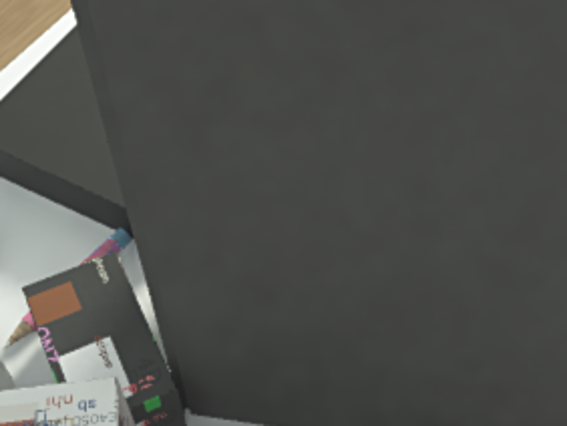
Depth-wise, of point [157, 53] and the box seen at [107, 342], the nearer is point [157, 53].
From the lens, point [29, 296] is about 66.5 cm away.
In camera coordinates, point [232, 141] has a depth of 42.7 cm.
